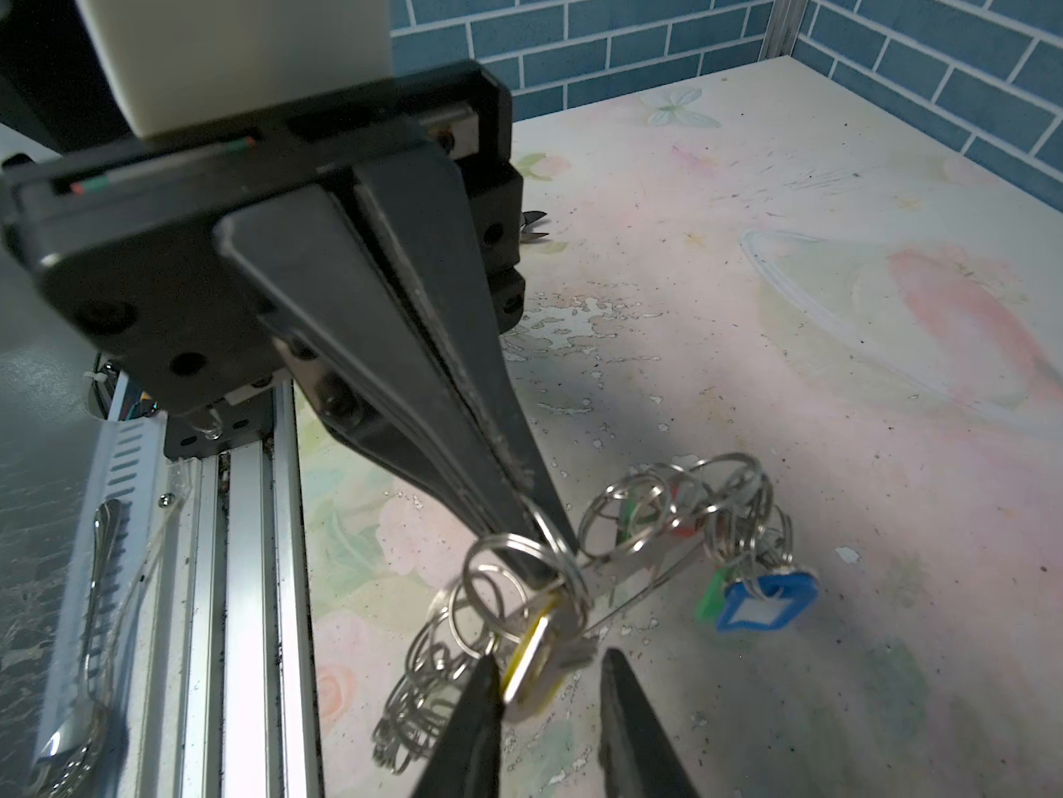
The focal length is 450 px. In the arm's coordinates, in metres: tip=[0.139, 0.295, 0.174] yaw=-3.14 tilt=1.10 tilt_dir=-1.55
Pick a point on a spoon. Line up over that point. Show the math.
Spoon: pixel (71, 752)
Where the gripper would land: (555, 730)
Offset right in the image ≈ -0.235 m
Offset up in the image ≈ -0.008 m
Image right, in the arm's axes = (cos(yaw), sin(yaw)) = (cos(-3.14), sin(-3.14)) = (-1.000, -0.002)
Image up, in the arm's axes = (-sin(yaw), cos(yaw)) = (0.002, -1.000)
Move = offset right × image right + offset up × image up = -0.235 × (-1.000, -0.002) + (-0.008) × (0.002, -1.000) = (0.235, 0.008) m
Target = tip + move = (0.139, 0.295) + (0.235, 0.008) = (0.374, 0.303) m
Length of the move = √(0.235² + 0.008²) = 0.235 m
Lined up before the move (within 0.02 m)? 0.235 ≥ 0.02, so no
